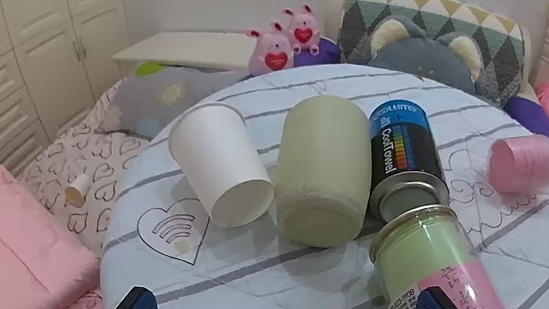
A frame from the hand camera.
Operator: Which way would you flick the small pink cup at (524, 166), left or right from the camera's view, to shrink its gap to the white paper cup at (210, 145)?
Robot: left
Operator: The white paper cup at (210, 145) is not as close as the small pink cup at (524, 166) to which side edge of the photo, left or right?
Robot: right
